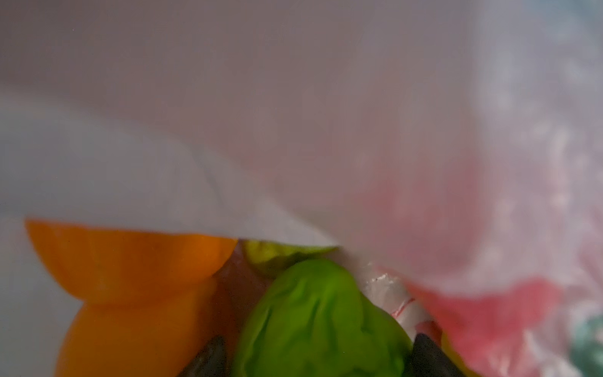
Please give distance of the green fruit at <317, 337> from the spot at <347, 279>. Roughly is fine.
0.02m
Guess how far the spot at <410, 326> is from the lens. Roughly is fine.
0.13m
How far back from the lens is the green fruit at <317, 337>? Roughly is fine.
0.08m
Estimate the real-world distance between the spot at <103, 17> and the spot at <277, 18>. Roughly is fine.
0.12m
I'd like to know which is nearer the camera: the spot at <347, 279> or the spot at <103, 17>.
The spot at <347, 279>
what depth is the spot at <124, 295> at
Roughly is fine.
0.09m
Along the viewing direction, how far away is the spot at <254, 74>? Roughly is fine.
0.17m
